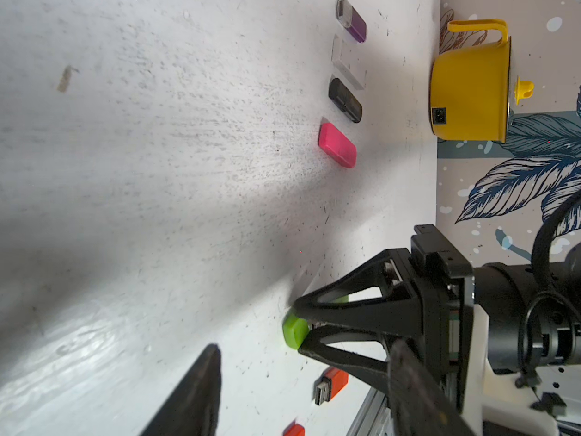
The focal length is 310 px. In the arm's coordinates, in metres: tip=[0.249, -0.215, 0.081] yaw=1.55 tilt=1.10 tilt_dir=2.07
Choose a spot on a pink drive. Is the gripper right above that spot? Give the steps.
Pink drive: at (335, 143)
Where the gripper would land: (164, 308)
Offset right in the image ≈ 0.138 m
Offset up in the image ≈ 0.075 m
Image right, in the arm's axes = (cos(yaw), sin(yaw)) = (cos(1.55), sin(1.55)) = (0.021, 1.000)
Image up, in the arm's axes = (-sin(yaw), cos(yaw)) = (-1.000, 0.021)
Move = offset right × image right + offset up × image up = 0.138 × (0.021, 1.000) + 0.075 × (-1.000, 0.021) = (-0.072, 0.140) m
Goal = tip + move = (0.249, -0.215) + (-0.072, 0.140) = (0.177, -0.075) m
Distance to move = √((-0.072)² + 0.140²) = 0.157 m
Lined up (within 0.02 m)? 0.157 ≥ 0.02, so no
